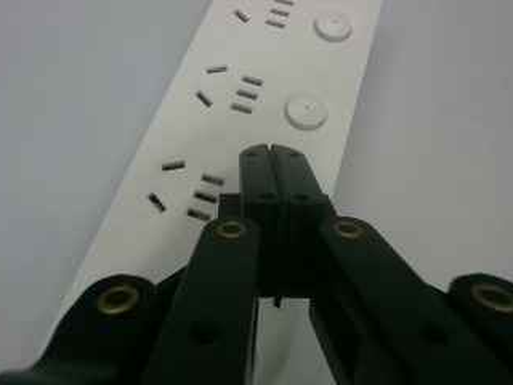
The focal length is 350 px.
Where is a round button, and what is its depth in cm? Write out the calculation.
Position in the image: (334, 21)
Opposite edges: (315, 26), (351, 26)
Span in pixels = 351 - 315 = 36 px
Physical span ~ 1.5 cm
Depth = focal length * physical span / span in pixels = 350 * 1.5 / 36 = 14.6 cm
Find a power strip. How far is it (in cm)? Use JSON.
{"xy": [265, 85], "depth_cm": 13.2}
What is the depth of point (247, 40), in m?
0.140
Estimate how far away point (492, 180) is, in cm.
15.2
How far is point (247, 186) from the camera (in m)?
0.089
